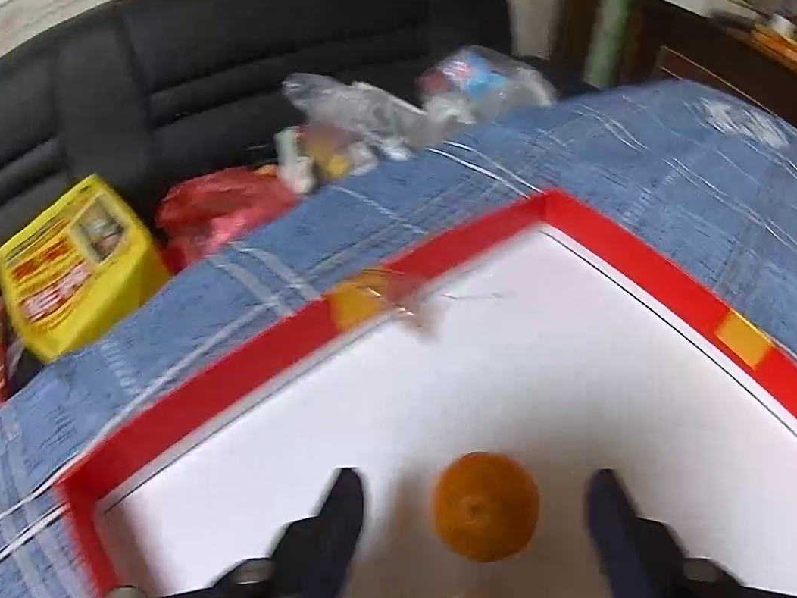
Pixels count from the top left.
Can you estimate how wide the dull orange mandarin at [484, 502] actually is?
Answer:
31 mm wide.
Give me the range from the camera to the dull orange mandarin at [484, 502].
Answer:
The camera is 124 mm from the dull orange mandarin at [484, 502].
